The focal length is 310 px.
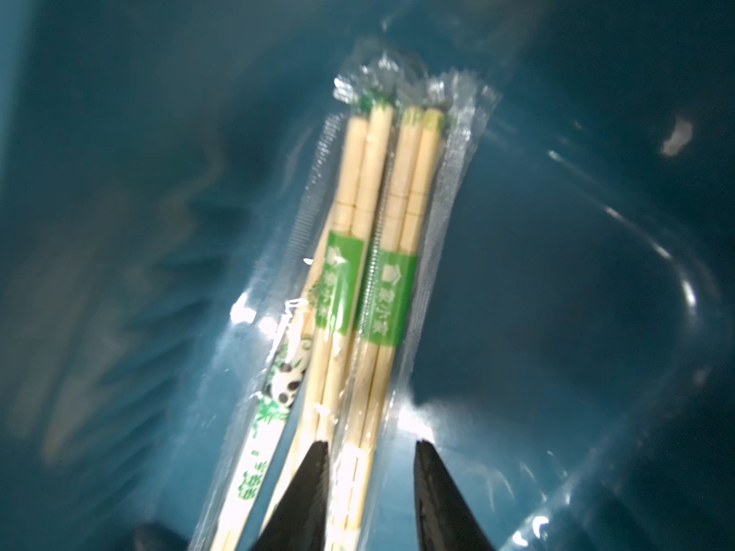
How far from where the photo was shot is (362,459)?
4.02 inches

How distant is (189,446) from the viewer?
0.401 ft

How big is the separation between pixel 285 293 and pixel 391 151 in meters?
0.05

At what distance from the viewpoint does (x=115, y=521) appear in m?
0.12

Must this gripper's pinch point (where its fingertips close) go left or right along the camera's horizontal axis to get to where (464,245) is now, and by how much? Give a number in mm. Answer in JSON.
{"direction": "right", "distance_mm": 28}

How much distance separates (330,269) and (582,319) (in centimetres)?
7.8

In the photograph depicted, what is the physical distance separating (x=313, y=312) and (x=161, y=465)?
9.0cm

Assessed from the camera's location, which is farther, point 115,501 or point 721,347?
point 115,501

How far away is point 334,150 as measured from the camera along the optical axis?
0.09 m

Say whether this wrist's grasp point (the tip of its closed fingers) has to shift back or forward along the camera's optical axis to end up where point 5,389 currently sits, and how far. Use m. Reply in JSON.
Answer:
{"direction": "back", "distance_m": 0.039}

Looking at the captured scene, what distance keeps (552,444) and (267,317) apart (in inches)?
4.18

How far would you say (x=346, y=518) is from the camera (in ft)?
0.35

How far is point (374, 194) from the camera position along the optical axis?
0.279 ft

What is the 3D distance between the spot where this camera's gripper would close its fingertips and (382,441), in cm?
1.6

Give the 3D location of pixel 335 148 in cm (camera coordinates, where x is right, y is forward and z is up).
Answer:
(-0.9, 9.1, 3.5)

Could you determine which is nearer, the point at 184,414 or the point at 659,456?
the point at 659,456

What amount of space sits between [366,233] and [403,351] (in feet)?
0.13

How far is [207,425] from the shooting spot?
0.392ft

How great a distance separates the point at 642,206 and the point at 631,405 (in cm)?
5.9

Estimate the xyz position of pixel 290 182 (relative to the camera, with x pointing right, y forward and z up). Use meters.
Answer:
(-0.023, 0.094, 0.026)

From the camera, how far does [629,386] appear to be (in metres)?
0.10

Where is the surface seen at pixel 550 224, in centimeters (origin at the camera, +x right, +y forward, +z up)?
(5.3, 8.9, 1.4)

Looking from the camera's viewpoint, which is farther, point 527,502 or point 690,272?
point 527,502

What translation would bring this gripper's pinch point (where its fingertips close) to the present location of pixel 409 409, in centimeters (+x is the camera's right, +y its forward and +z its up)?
(1.3, 1.2, 0.8)

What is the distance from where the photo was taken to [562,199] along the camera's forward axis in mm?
87
